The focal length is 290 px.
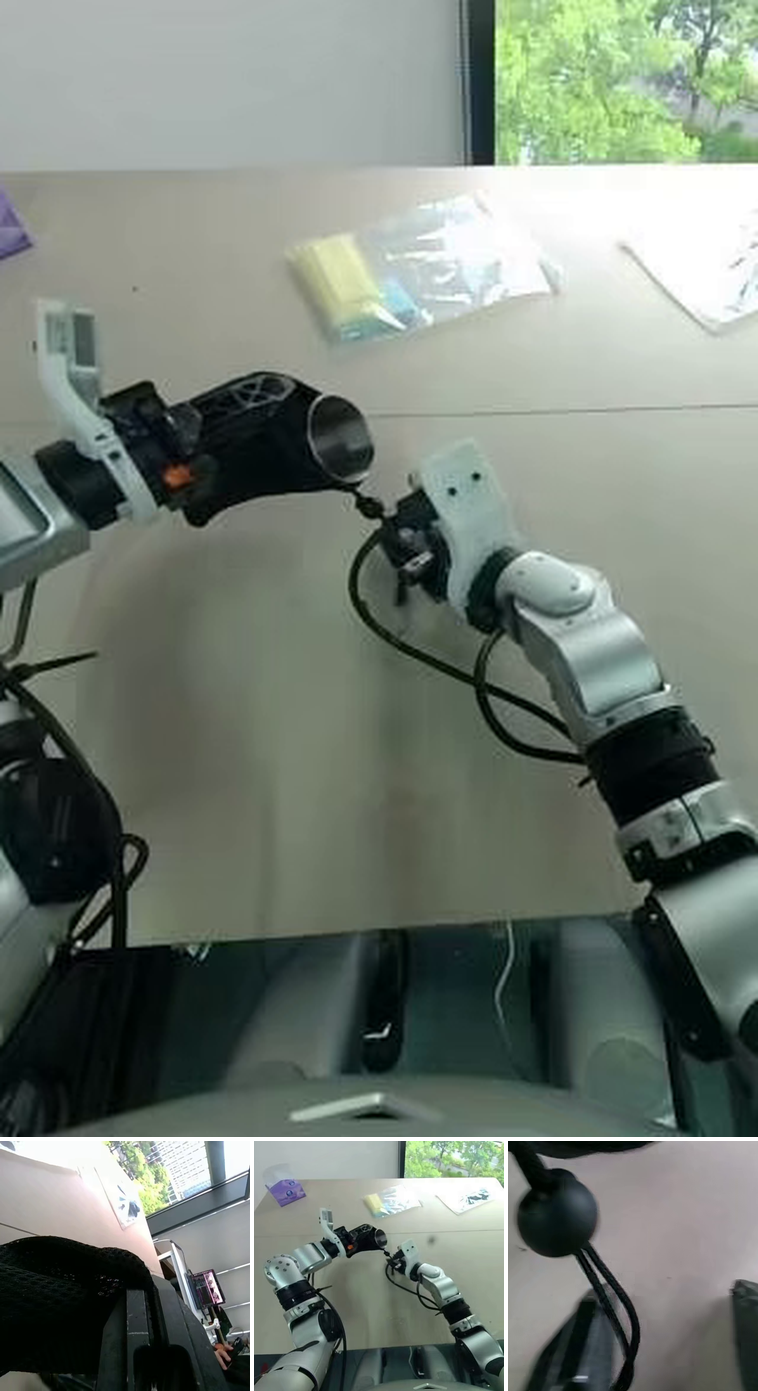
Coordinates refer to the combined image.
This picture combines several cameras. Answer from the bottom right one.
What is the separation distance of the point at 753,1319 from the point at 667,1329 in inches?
1.24

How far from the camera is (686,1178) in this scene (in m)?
0.151

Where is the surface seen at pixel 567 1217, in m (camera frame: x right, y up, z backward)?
(-0.017, 0.012, -0.074)

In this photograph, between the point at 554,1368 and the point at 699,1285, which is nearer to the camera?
the point at 554,1368

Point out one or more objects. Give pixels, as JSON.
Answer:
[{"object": "cord", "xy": [612, 1304]}]

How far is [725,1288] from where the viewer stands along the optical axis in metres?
0.108

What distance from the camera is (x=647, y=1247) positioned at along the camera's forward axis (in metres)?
0.127

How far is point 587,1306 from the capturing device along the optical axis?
8.3 cm

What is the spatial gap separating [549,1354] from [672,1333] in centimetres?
4.5

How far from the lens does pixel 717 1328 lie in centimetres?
9.8

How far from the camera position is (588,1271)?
87 mm

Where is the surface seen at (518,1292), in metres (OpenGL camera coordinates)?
(-0.048, -0.011, -0.123)

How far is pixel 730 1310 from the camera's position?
10.2 cm

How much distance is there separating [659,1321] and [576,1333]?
0.038 meters

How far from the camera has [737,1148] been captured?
0.533 ft

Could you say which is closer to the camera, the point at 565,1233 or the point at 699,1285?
the point at 565,1233

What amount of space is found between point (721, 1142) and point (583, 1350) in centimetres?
15.0

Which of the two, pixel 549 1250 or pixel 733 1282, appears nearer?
pixel 549 1250
